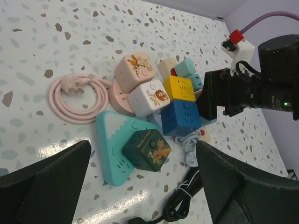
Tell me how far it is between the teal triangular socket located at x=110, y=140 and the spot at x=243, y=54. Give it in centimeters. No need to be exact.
Around 30 cm, point to point.
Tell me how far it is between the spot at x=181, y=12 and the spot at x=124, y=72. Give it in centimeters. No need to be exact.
Around 45 cm, point to point.
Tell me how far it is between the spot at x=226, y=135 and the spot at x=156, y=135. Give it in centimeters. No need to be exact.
Around 35 cm, point to point.
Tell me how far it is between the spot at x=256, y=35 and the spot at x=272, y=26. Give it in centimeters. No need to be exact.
Around 6 cm, point to point.
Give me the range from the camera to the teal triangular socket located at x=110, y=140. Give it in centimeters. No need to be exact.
Around 32 cm.
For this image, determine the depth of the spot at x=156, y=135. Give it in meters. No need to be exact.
About 0.31 m.
